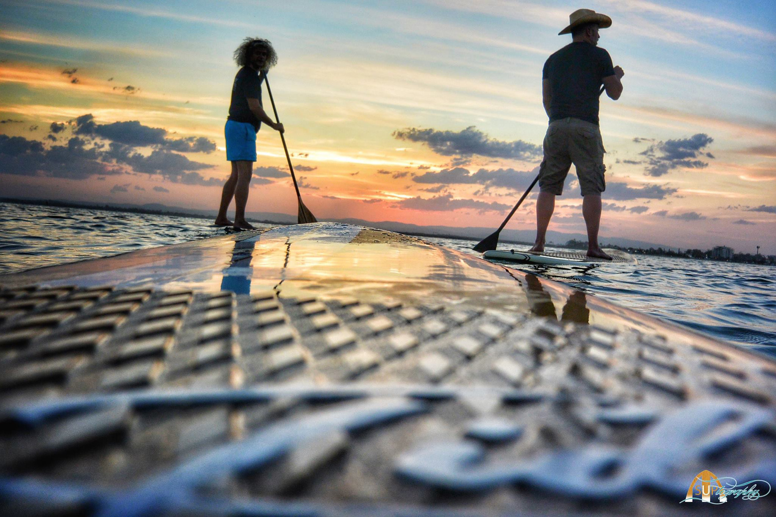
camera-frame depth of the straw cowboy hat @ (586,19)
3.27 m.
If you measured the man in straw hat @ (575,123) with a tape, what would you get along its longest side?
1.64 m.
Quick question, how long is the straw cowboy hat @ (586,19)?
0.36 m.
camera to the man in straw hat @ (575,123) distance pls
3.31 m.
